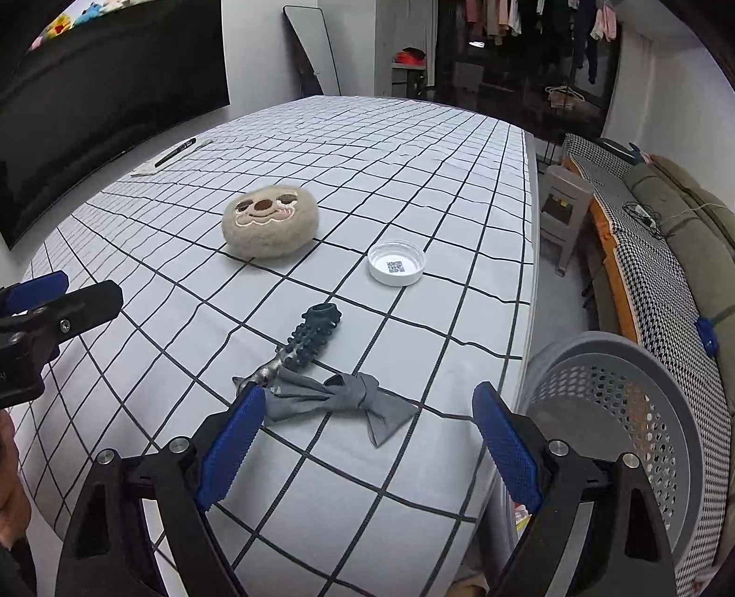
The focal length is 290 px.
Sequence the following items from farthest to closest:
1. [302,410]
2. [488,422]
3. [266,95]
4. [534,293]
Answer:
[266,95], [534,293], [302,410], [488,422]

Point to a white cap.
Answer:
[396,263]

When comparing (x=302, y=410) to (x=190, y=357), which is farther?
(x=190, y=357)

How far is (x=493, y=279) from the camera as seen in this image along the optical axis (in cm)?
19.9

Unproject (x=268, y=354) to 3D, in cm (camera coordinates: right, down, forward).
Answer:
(-5.6, 3.1, 15.4)

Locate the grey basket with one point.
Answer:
[648, 418]

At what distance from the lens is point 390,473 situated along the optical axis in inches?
4.33

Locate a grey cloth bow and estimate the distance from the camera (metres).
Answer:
[348,399], 0.126 metres

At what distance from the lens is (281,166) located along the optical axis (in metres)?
0.352

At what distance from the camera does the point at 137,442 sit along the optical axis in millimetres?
109

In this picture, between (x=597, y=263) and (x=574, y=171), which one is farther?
(x=574, y=171)

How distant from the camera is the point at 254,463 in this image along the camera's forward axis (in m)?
0.112

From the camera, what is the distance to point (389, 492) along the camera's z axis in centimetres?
10.4

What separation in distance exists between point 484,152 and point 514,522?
50.5 cm

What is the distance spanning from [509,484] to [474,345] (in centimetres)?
9.7

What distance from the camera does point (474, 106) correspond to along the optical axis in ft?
9.318

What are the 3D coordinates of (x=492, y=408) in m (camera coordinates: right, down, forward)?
(0.047, 0.041, 0.095)

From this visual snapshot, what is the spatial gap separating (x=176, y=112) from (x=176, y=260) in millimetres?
1490

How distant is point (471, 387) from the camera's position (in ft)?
0.456

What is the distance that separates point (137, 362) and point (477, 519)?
8.48 inches
